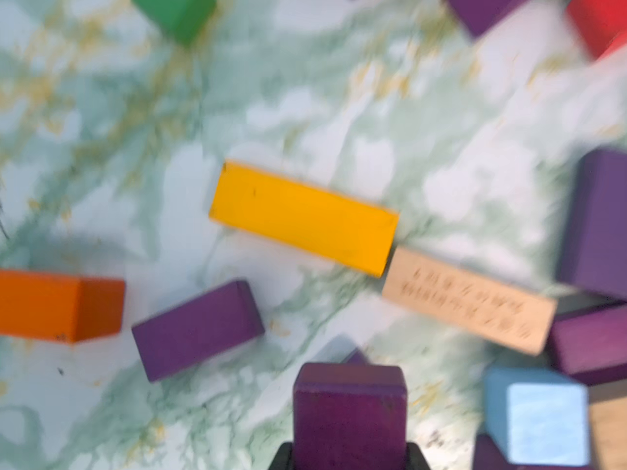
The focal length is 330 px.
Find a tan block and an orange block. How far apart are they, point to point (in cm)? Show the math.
Tan block: pixel (498, 311), depth ~ 14.9 cm
Orange block: pixel (18, 303), depth ~ 15.3 cm
Difference in the image plane ~ 22.2 cm
Depth difference = 15.3 - 14.9 = 0.4 cm
Straight-line distance = sqrt(difference in the image plane**2 + depth difference**2) = sqrt(22.2**2 + 0.4**2) = 22.2 cm
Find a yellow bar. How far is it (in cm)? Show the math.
Location: (344, 229)
Edge pixels: (215, 191), (390, 245)
Size in pixels = sqrt((390 - 215)**2 + (245 - 191)**2) = 183 px
Physical size ~ 8.9 cm
Distance from the camera = focal length * physical size / size in pixels = 330 * 8.9 / 183 = 16.0 cm
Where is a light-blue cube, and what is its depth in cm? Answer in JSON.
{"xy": [534, 401], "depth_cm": 13.2}
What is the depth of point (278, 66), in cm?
17.7
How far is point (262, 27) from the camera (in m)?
0.178
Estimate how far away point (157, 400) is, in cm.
17.7
